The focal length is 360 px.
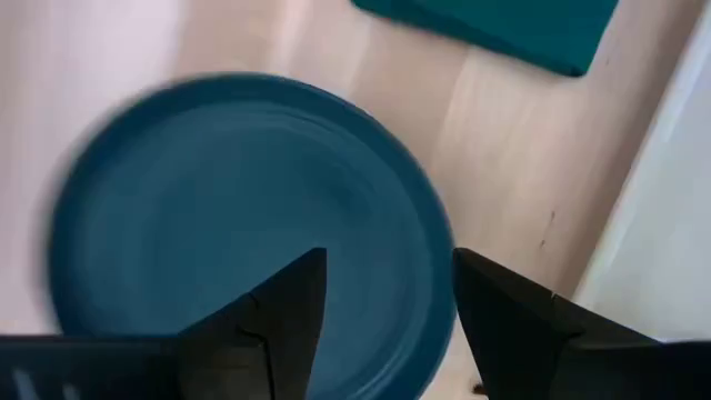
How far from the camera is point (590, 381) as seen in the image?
2.08 inches

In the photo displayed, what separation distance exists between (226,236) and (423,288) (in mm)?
102

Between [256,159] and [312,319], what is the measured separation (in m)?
0.115

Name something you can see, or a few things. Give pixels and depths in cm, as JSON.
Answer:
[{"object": "dark blue plate", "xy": [223, 222], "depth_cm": 17.7}]

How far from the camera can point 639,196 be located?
18.1 cm

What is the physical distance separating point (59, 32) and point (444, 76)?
18.7cm

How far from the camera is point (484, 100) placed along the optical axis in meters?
0.176

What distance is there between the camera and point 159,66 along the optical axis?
174 millimetres

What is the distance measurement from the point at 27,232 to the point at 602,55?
0.998 feet

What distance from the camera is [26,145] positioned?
179mm

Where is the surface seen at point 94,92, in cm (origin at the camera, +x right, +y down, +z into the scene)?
(-13.0, -5.5, 17.6)

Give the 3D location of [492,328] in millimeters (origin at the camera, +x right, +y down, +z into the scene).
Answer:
(31, 29, 83)

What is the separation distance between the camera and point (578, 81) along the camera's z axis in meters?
0.173

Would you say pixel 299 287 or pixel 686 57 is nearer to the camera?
pixel 299 287

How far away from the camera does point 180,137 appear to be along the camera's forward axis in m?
0.166

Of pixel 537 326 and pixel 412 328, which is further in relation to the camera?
pixel 412 328

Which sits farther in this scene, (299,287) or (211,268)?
(211,268)

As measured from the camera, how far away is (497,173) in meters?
0.181
